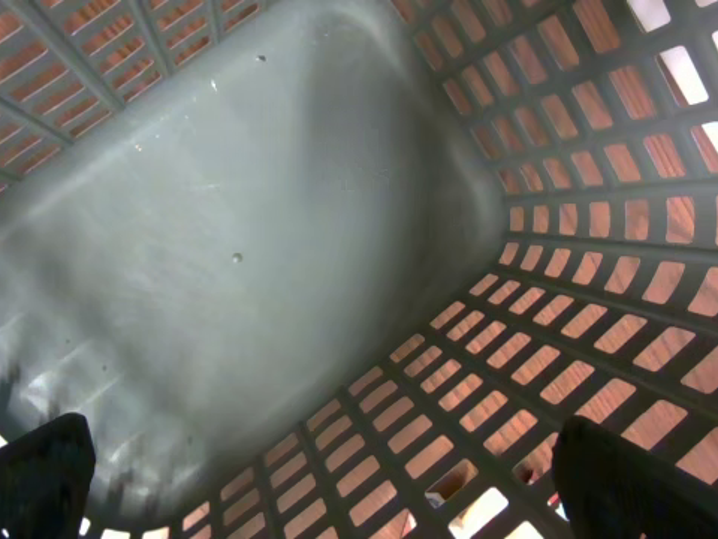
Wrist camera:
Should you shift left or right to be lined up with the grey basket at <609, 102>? right
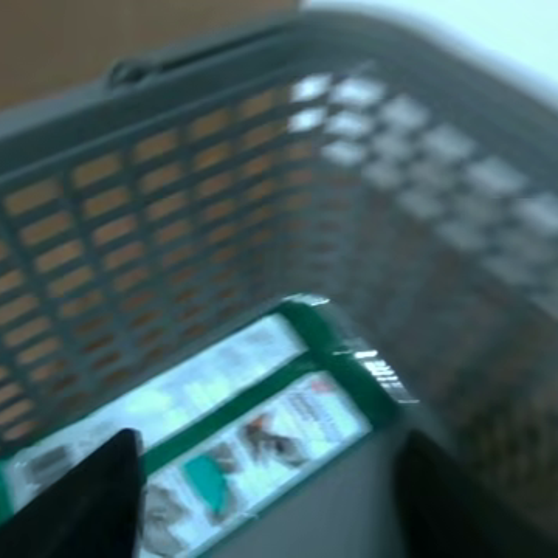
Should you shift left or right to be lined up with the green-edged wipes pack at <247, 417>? left
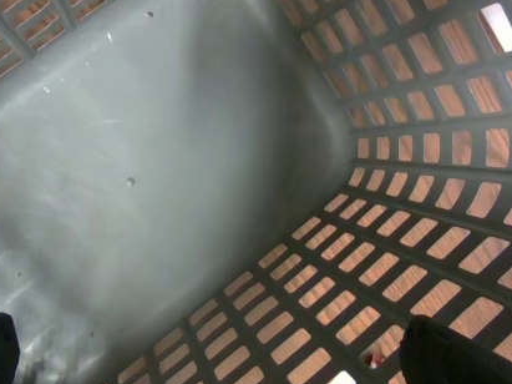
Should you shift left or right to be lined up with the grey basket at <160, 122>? left
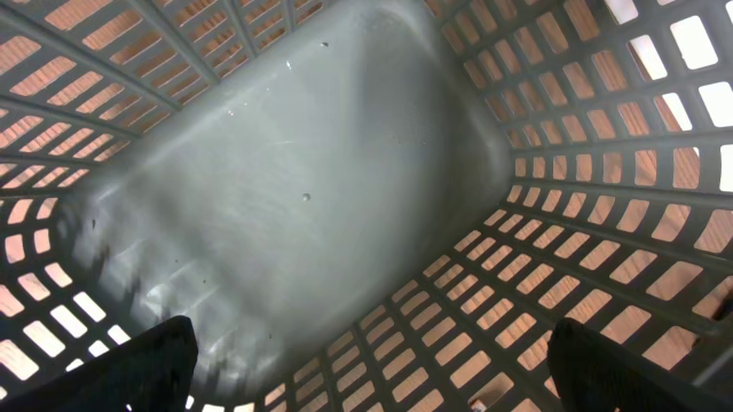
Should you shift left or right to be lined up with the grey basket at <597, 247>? right
